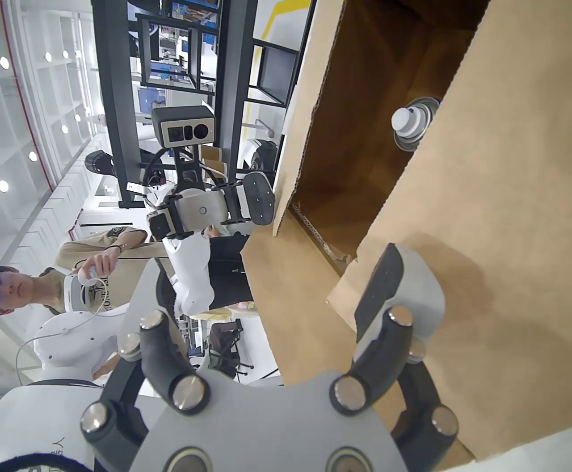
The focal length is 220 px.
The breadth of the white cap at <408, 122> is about 25 millimetres.
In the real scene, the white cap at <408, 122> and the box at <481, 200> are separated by 100 millimetres, point to point.
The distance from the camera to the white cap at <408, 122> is 159 millimetres.
